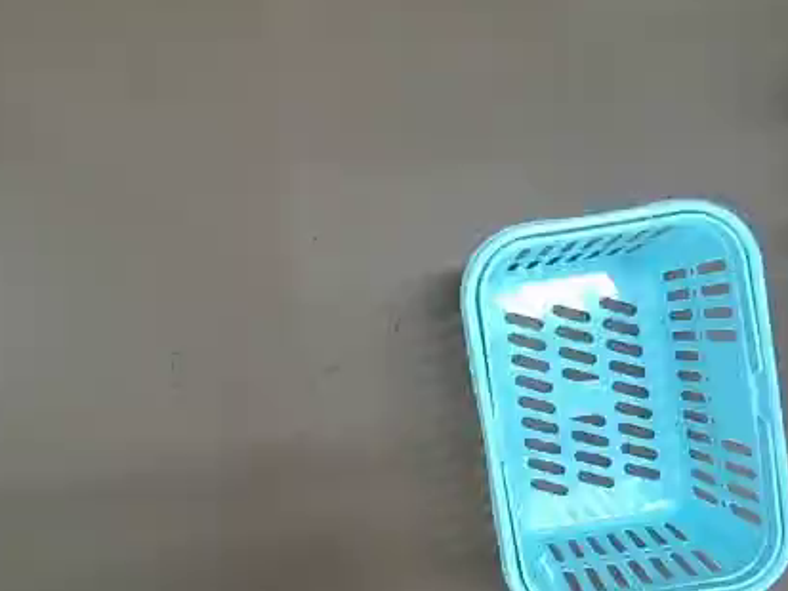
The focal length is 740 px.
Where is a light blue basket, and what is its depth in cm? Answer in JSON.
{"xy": [619, 325], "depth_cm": 63.3}
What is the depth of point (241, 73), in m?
0.618
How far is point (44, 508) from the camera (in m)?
0.635
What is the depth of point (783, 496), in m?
0.497
